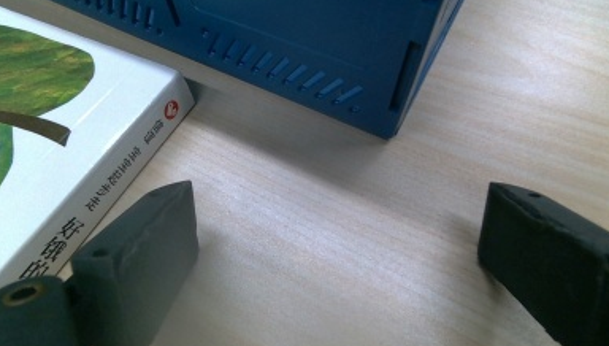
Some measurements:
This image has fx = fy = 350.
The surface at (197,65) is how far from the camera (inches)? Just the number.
5.5
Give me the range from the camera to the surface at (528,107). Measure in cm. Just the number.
12.8
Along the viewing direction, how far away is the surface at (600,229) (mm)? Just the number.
63
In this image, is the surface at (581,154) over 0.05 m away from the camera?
Yes.
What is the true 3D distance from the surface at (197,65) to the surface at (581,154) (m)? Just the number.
0.145
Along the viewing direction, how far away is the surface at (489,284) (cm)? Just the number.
9.7
